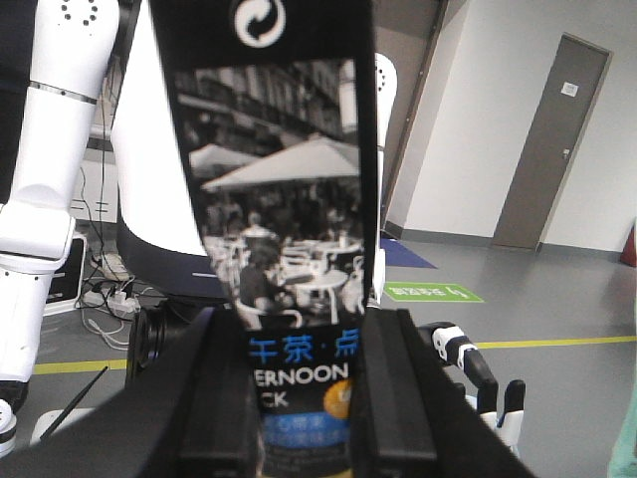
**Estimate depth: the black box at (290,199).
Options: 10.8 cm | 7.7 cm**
7.7 cm

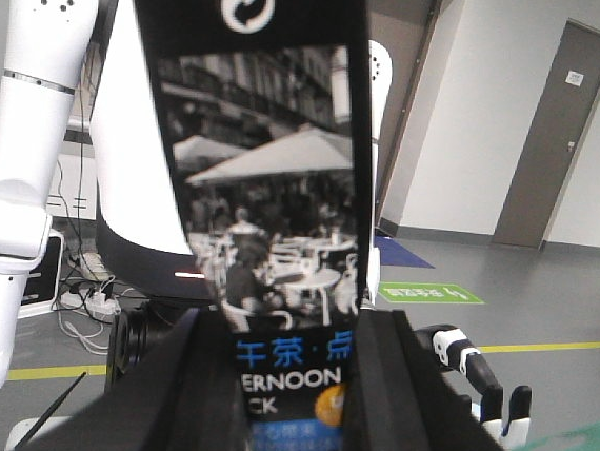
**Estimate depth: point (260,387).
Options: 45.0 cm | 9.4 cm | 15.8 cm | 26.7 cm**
9.4 cm

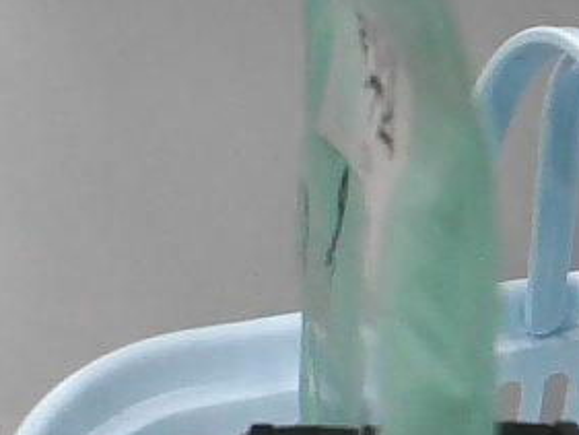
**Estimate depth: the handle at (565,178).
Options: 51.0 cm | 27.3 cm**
27.3 cm

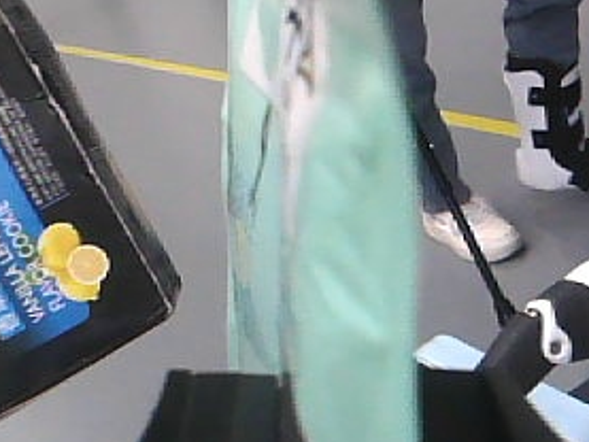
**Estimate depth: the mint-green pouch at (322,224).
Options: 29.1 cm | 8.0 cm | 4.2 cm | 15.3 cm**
8.0 cm

